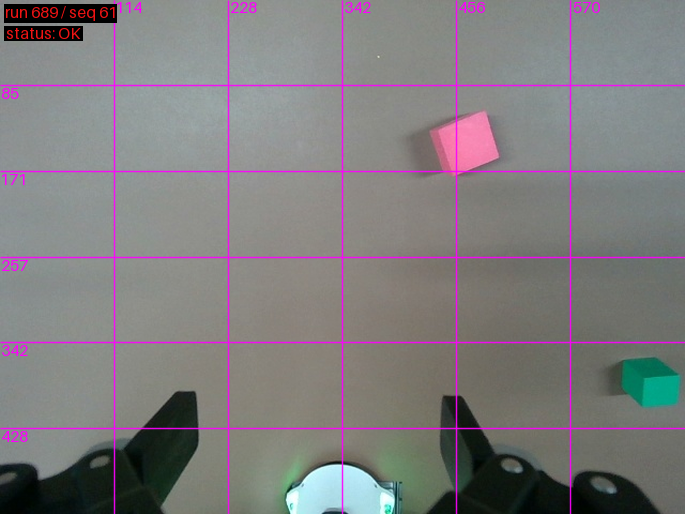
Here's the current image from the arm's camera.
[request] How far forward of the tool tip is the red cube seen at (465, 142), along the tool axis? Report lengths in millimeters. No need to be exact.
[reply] 348 mm
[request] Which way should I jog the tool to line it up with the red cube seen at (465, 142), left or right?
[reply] right
